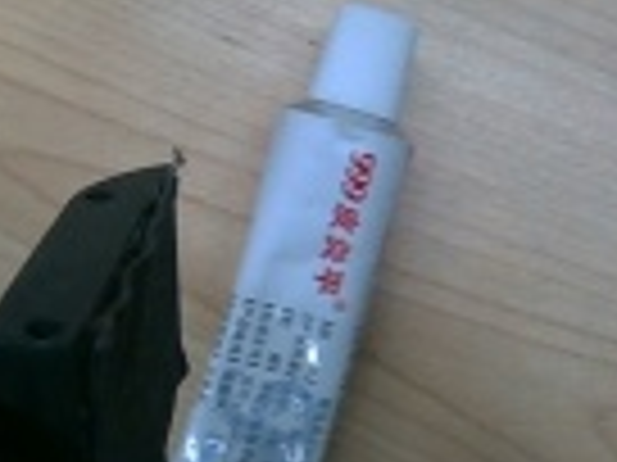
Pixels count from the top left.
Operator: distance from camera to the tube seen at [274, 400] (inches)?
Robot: About 5.8 inches.
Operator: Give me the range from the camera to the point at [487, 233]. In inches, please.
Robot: Roughly 6.5 inches.
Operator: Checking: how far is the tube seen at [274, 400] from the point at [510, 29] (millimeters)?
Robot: Roughly 74 millimeters in a straight line.
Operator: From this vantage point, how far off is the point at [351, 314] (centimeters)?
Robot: That's 14.9 centimeters.
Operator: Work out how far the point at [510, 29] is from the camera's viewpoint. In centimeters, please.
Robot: I'd estimate 16.6 centimeters.
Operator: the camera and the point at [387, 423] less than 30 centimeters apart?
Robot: yes
